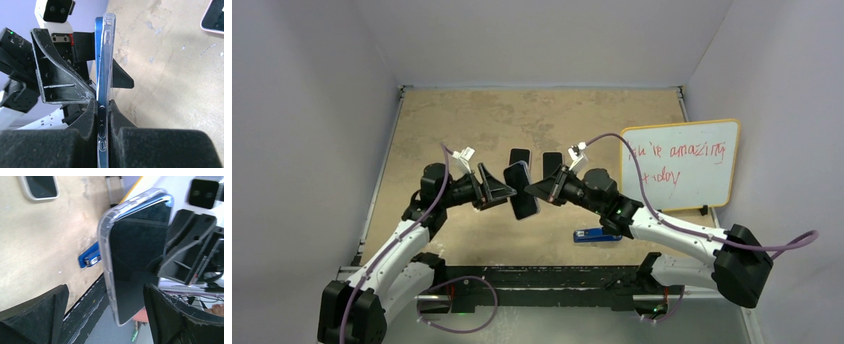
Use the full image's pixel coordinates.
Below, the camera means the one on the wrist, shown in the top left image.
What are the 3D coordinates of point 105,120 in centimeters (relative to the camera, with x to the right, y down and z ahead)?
(-0.5, 2.4, 10.1)

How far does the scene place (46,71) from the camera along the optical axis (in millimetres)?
200

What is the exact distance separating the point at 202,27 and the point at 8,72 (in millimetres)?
353

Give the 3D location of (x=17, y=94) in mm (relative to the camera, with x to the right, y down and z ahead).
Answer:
(-189, 20, 293)

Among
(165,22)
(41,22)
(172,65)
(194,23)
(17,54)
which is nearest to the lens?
(41,22)

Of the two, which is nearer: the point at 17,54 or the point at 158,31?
the point at 17,54

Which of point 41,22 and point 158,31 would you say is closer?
point 41,22

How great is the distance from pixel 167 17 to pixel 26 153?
1.254 ft

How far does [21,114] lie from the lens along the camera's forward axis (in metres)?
0.332

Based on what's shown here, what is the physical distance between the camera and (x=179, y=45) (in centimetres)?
31.4

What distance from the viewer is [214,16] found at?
250mm

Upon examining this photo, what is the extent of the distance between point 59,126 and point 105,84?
1.119 feet

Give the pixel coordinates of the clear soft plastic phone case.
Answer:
(109, 42)

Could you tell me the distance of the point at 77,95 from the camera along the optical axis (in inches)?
7.35

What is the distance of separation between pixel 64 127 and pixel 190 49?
356 mm

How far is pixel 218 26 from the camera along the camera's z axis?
0.245 m

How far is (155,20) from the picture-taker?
376 mm

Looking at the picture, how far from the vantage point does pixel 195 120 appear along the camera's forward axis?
27.3 cm
